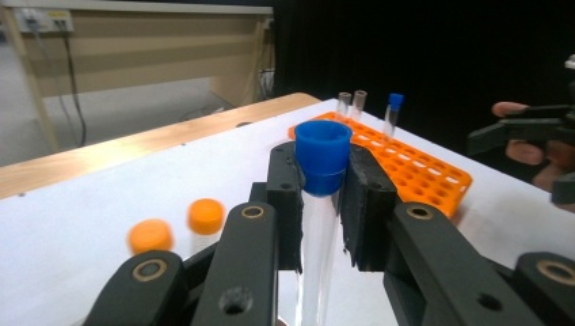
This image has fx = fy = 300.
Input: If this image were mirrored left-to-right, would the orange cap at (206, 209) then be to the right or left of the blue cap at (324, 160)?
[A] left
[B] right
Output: [B]
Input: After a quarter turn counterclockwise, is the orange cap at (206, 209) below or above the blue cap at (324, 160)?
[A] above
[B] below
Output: [B]
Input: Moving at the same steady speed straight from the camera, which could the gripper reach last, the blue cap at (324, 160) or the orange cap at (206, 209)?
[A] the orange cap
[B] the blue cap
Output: [A]
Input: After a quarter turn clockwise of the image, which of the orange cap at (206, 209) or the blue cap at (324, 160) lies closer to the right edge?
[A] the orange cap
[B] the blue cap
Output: [B]
